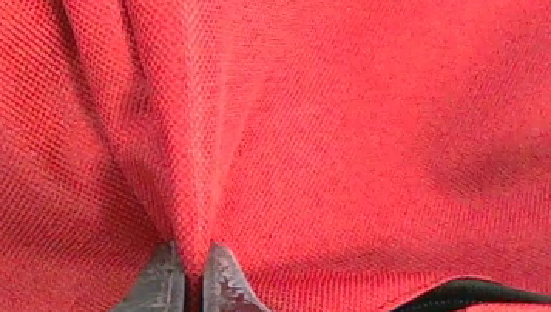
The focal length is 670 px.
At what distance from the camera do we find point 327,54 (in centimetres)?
18.4

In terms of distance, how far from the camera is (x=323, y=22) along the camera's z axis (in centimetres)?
18.5

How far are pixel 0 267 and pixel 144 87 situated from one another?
0.159 ft

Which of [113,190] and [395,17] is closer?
[113,190]

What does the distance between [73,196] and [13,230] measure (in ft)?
0.047

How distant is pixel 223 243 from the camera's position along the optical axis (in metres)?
0.151

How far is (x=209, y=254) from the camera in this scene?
130 millimetres

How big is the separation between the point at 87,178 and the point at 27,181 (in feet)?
0.040

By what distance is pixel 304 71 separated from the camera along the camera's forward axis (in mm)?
178

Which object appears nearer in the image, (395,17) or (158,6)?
(158,6)

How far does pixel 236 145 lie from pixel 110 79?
1.52 inches

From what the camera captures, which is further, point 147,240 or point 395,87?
point 395,87

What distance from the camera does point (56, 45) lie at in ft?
0.440

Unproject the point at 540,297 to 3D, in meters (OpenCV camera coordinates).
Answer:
(0.070, 0.038, 0.183)

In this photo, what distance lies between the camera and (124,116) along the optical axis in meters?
0.133

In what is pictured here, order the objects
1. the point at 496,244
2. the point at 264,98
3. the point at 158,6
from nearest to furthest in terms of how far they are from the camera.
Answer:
the point at 158,6, the point at 264,98, the point at 496,244

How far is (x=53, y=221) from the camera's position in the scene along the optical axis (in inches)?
5.27

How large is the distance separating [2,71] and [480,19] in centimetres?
14.4

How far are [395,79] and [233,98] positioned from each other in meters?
0.058

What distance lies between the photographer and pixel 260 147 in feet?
0.537

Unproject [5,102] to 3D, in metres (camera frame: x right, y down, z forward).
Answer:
(-0.055, -0.011, 0.130)

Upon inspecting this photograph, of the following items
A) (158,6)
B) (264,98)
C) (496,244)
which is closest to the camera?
(158,6)

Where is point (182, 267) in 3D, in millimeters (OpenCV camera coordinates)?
(-18, 21, 122)
